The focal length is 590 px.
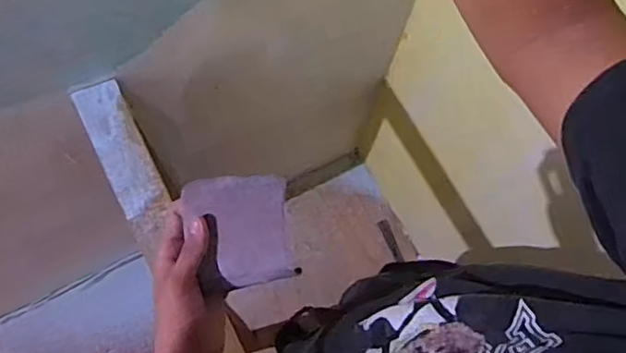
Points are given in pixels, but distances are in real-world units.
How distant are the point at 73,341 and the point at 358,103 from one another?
1017 millimetres

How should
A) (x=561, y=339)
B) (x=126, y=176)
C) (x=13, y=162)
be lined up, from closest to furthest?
(x=561, y=339), (x=126, y=176), (x=13, y=162)

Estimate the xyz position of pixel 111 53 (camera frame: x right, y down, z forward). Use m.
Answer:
(-0.260, -0.159, 0.757)

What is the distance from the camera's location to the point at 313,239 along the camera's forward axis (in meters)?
1.702

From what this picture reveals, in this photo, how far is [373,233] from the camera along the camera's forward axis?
1.697 m

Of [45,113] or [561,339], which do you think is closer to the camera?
[561,339]

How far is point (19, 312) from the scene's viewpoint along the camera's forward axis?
5.189 ft

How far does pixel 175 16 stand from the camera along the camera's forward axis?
2.440ft

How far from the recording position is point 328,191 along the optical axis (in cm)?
174.5

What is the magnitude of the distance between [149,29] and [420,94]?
66.7 centimetres

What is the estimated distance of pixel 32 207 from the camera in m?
1.517

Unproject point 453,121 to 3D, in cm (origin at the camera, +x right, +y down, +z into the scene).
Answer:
(28.9, -11.3, 120.3)

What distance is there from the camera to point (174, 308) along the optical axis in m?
0.488

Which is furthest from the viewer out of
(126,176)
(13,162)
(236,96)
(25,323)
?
(25,323)

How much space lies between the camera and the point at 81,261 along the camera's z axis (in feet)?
5.377

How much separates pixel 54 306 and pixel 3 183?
37.8 centimetres

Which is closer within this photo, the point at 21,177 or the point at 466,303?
the point at 466,303

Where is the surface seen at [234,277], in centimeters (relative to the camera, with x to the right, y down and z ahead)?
(-6.7, 8.6, 50.1)

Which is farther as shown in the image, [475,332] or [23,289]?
[23,289]

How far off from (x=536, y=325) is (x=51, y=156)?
1415 millimetres

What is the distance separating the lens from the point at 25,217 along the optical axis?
1511 mm

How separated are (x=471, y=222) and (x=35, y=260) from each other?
1.123 meters

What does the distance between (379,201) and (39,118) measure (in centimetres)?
94.9
